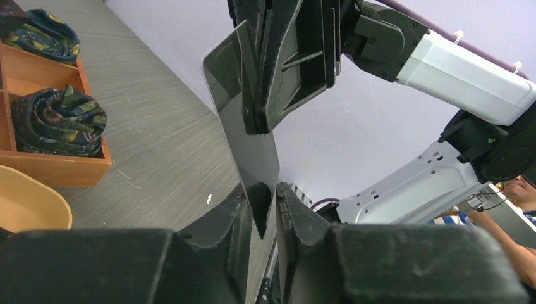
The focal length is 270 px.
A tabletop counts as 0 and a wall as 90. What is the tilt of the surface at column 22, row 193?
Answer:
83°.
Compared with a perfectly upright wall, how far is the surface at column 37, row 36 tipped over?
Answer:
54°.
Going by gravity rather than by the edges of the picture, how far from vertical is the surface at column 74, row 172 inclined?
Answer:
0°.
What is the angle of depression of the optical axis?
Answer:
21°.
